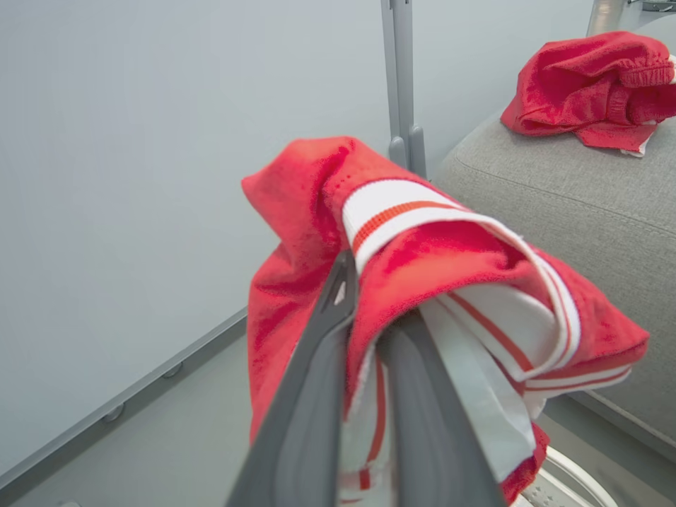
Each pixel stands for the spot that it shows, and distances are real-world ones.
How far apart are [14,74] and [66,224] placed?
0.159 m

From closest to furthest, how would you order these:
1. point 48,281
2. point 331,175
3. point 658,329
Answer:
1. point 331,175
2. point 658,329
3. point 48,281

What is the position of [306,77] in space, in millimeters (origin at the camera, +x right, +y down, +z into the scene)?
(-47, -270, 518)

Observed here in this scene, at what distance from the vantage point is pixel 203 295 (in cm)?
56.5

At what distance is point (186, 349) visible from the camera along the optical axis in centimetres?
58.8

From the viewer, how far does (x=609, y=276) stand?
0.306 meters

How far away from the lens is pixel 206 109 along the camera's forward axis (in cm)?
44.6

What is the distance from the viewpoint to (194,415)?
574 millimetres

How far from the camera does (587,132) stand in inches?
13.74

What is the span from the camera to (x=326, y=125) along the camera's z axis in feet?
1.904

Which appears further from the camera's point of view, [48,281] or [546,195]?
[48,281]

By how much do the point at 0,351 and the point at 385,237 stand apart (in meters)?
0.534

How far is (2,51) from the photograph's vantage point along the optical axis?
30.3cm

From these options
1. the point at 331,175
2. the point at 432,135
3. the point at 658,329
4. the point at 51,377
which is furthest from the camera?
the point at 432,135

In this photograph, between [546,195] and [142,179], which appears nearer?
[546,195]

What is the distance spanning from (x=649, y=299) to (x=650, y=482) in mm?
291

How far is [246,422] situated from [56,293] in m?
0.319

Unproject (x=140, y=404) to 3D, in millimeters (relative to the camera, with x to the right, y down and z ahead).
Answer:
(-338, 259, 605)

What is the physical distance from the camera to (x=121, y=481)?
1.688 ft

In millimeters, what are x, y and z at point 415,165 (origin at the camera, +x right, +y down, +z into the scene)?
(179, -203, 773)

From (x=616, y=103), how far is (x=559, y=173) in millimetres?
85

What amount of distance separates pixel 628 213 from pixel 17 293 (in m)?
0.646

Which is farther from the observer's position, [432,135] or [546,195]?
[432,135]
